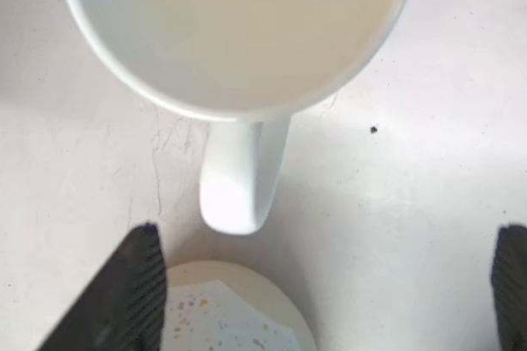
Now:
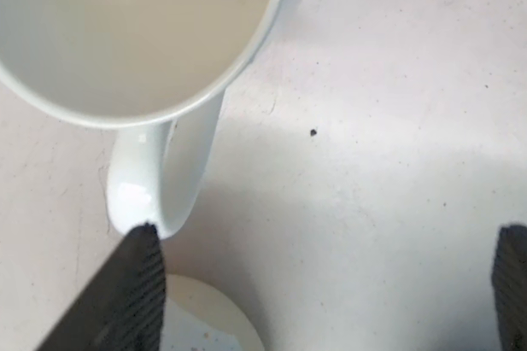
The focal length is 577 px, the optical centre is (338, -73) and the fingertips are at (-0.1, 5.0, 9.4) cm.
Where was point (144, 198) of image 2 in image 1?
[235, 188]
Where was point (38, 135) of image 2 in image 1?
[93, 112]
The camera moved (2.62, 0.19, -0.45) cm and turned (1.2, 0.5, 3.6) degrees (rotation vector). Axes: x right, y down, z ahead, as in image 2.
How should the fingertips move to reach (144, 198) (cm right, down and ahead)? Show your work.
In image 1: (235, 188)
Lens distortion: small
With the camera's turn undone = (235, 188) rotated by (-1.2, -0.5, -3.6) degrees = (246, 209)
Parallax in x = 246 - 144 = 102 px
Pixels from centre = 246 - 338 = -92 px
Depth = (focal length * move right - pixels from centre * move ahead) / parallax = (577 * 2.62 - (-92) * (-0.45)) / 102 = (1511.74 - 41.4) / 102 = 1470.34 / 102 = 14.4 cm
Right of the camera ~ -4.8 cm
Down from the camera ~ 6.3 cm
Offset = (right, down, depth) - fingertips = (-4.8, 6.3, 14.4) - (-0.1, 5.0, 9.4) = (-4.7, 1.3, 5.0) cm
Would closing now pinch that exact spot? no
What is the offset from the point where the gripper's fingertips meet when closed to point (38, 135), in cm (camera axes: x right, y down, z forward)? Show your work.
In image 1: (93, 112)
Lens distortion: small
With the camera's turn undone = (93, 112) rotated by (-1.2, -0.5, -3.6) degrees = (98, 142)
Parallax in x = 98 - 38 = 60 px
Pixels from centre = 98 - 338 = -240 px
Depth = (focal length * move right - pixels from centre * move ahead) / parallax = (577 * 2.62 - (-240) * (-0.45)) / 60 = (1511.74 - 108) / 60 = 1403.74 / 60 = 23.4 cm
Right of the camera ~ -12.3 cm
Down from the camera ~ 7.9 cm
Offset = (right, down, depth) - fingertips = (-12.3, 7.9, 23.4) - (-0.1, 5.0, 9.4) = (-12.2, 2.9, 14.0) cm
Would closing now pinch that exact spot? no
